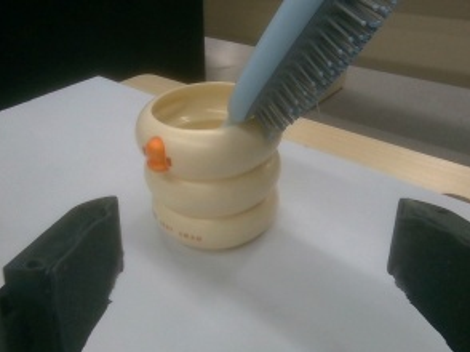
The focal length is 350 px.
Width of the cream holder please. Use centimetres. 9.5 cm
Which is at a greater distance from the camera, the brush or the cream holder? the cream holder
